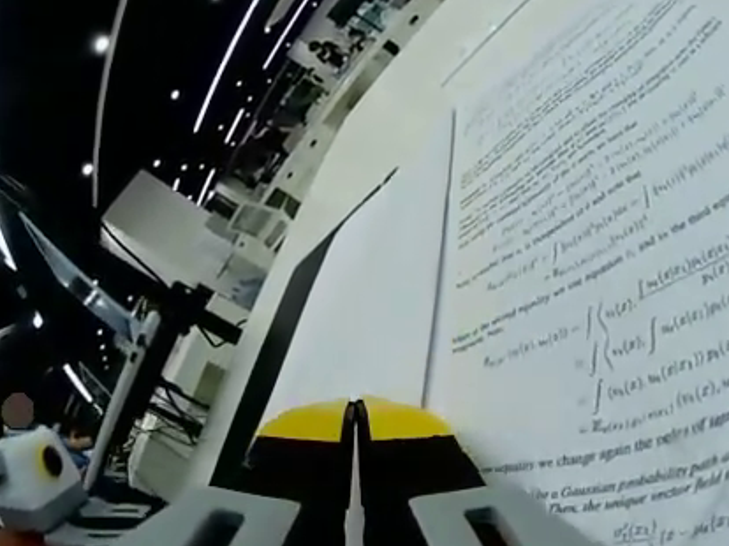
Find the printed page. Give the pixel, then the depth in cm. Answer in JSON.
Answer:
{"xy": [634, 231], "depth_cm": 7.4}

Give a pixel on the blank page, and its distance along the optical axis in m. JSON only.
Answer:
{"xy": [379, 287], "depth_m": 0.201}

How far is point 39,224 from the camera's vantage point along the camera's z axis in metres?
0.360

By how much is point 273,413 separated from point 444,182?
7.34 inches

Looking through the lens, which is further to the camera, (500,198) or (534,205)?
(500,198)

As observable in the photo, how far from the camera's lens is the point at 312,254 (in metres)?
0.415

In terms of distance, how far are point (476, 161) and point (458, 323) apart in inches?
3.54

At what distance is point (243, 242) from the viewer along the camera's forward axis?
3440mm

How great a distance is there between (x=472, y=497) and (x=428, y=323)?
3.26 inches

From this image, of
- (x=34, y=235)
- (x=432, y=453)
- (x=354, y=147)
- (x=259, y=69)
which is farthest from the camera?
(x=259, y=69)

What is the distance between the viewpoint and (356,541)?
10.0cm

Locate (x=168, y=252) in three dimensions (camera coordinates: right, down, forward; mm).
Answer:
(-2296, -203, 3938)

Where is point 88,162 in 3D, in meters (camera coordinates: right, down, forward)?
(-3.067, -1.161, 3.182)

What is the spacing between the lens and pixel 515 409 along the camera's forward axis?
0.272 feet

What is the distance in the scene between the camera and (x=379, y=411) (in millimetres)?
105

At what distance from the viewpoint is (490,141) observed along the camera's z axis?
0.556ft

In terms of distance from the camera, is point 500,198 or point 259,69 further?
point 259,69

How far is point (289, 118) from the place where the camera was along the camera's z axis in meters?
4.838

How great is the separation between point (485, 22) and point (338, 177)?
0.316 m
